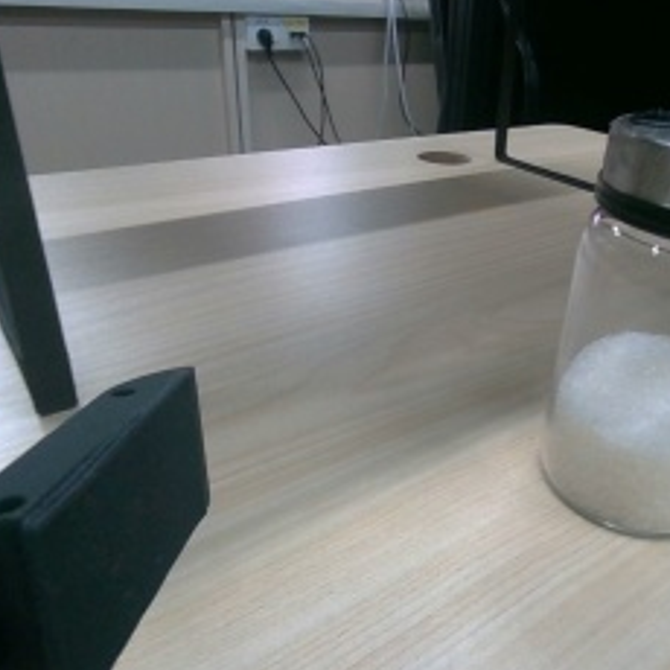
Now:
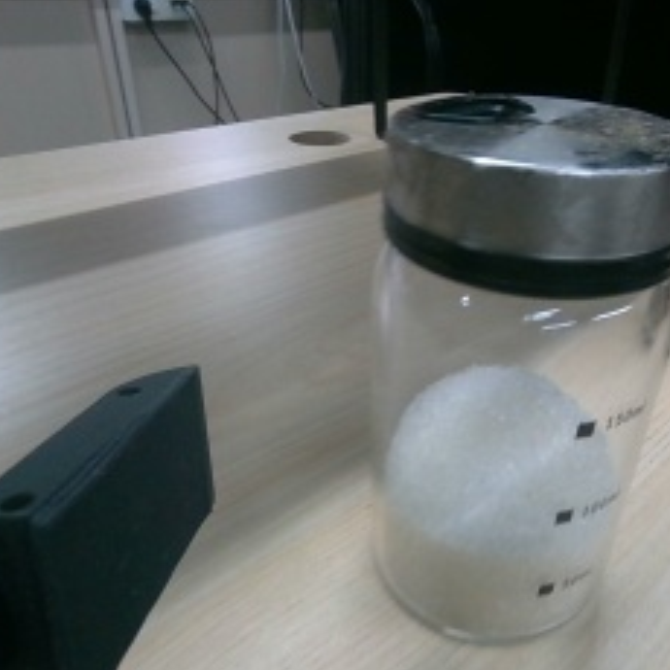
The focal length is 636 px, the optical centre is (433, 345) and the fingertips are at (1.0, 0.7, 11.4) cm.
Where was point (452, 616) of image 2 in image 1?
[614, 510]
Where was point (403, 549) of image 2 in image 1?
[574, 451]
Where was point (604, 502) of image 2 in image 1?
out of view
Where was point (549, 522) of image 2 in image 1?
out of view
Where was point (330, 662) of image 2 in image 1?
[517, 535]
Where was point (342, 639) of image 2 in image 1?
[524, 522]
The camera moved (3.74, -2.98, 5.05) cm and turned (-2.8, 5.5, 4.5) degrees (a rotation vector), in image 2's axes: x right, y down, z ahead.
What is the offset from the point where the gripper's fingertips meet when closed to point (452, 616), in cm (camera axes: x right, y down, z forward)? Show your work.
In image 1: (614, 510)
Lens distortion: small
Corrected for the turn = (614, 510) rotated by (2.8, -5.5, -4.5) degrees = (559, 462)
Shift in y = 462 - 616 = -154 px
Pixels from centre = 462 - 345 = 117 px
Depth = (focal length * move down - pixels from centre * move ahead) / shift = (636 * (-2.98) - 117 * 5.05) / (-154) = (-1895.28 - 590.85) / (-154) = -2486.13 / (-154) = 16.1 cm
Right of the camera = (x - centre x) * depth / focal length = (452 - 433) * 16.1 / 636 = 0.5 cm
Down from the camera = (y - centre y) * depth / focal length = (616 - 345) * 16.1 / 636 = 6.9 cm
Offset = (right, down, depth) - fingertips = (0.5, 6.9, 16.1) - (1.0, 0.7, 11.4) = (-0.5, 6.2, 4.7) cm
Is that point where the fingertips would close? no
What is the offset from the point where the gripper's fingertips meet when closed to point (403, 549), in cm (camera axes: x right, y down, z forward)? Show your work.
In image 1: (574, 451)
Lens distortion: small
Corrected for the turn = (574, 451) rotated by (2.8, -5.5, -4.5) degrees = (517, 409)
Shift in y = 409 - 549 = -140 px
Pixels from centre = 409 - 345 = 64 px
Depth = (focal length * move down - pixels from centre * move ahead) / shift = (636 * (-2.98) - 64 * 5.05) / (-140) = (-1895.28 - 323.2) / (-140) = -2218.48 / (-140) = 15.8 cm
Right of the camera = (x - centre x) * depth / focal length = (403 - 433) * 15.8 / 636 = -0.7 cm
Down from the camera = (y - centre y) * depth / focal length = (549 - 345) * 15.8 / 636 = 5.1 cm
Offset = (right, down, depth) - fingertips = (-0.7, 5.1, 15.8) - (1.0, 0.7, 11.4) = (-1.7, 4.4, 4.4) cm
Is that point where the fingertips would close? no
